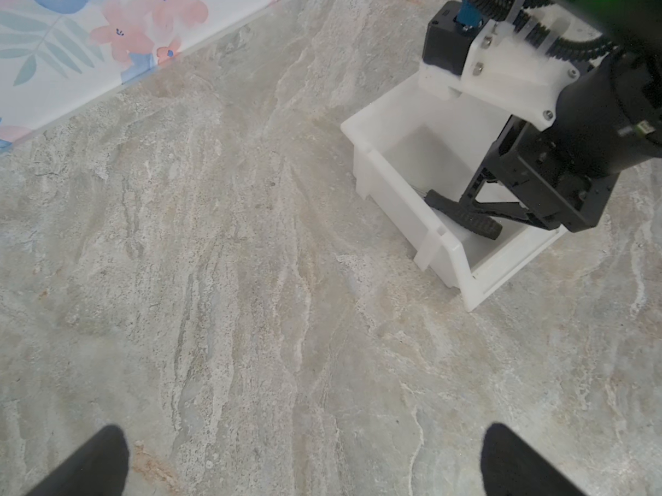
Q: How far must the end effector move forward until its tips are level with the screwdriver handle (centimeters)?
A: The axial distance from the jaws to the screwdriver handle is 24.9 cm.
Q: Could you estimate how far the bin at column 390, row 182 is from the camera (centimeters)?
A: From the lens, the bin is about 30.7 cm away.
Q: Am I to the right of the bin, meaning I should slide left? Reply YES or NO.
A: NO
Q: right shift needed to reach the screwdriver handle? Reply YES or NO.
A: YES
